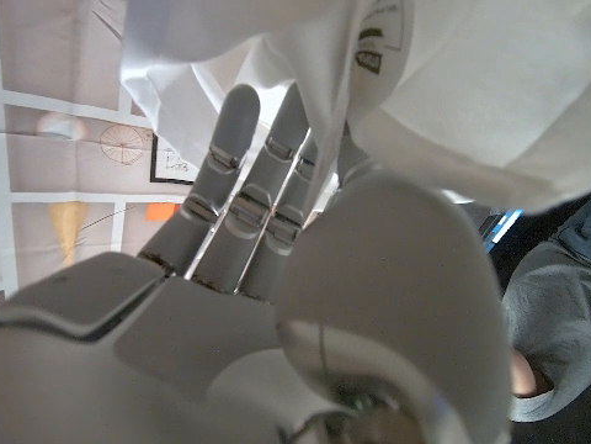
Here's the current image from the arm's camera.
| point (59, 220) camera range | 457 mm |
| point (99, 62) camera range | 392 mm |
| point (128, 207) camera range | 520 mm |
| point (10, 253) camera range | 436 mm |
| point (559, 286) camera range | 799 mm |
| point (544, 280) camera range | 834 mm |
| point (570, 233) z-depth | 790 mm |
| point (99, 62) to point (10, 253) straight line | 328 mm |
